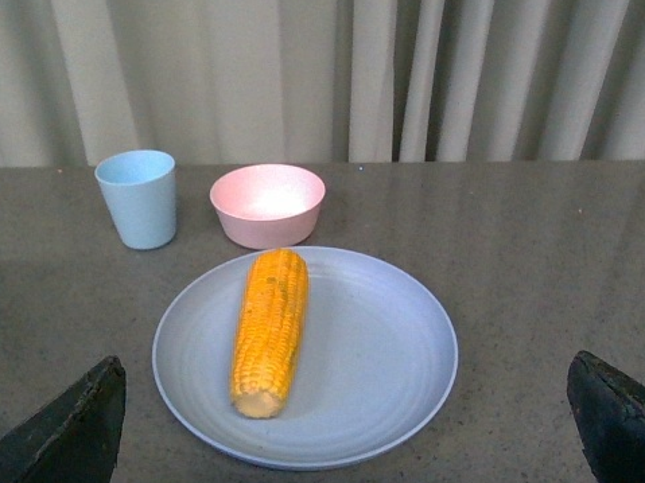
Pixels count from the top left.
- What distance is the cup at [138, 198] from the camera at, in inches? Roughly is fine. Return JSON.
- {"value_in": 20}
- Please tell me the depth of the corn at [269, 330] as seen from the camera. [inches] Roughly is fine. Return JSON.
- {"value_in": 15}
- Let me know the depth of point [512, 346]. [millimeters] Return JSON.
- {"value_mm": 437}
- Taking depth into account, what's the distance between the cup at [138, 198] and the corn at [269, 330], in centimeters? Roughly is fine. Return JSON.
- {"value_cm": 21}
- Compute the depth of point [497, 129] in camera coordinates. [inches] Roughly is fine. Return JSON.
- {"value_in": 28}
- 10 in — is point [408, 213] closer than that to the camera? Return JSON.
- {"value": false}
